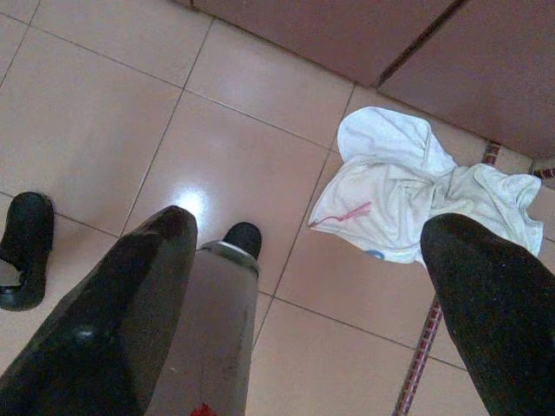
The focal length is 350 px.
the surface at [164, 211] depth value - 3.7 in
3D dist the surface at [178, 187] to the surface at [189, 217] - 22.4 in
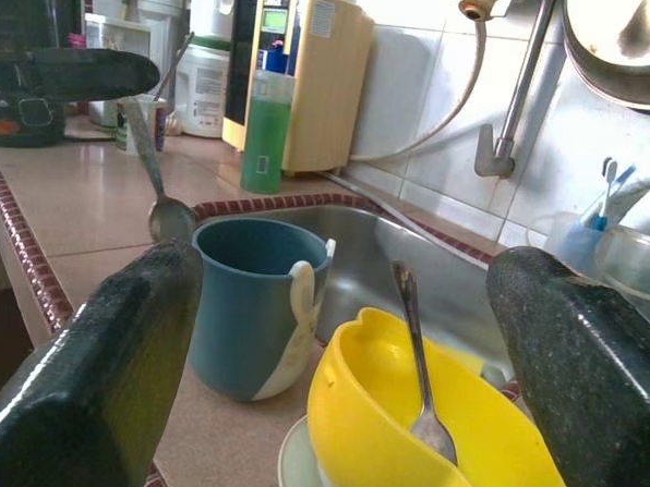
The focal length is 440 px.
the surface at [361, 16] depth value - 28.2 in
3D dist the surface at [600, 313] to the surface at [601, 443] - 0.7 in
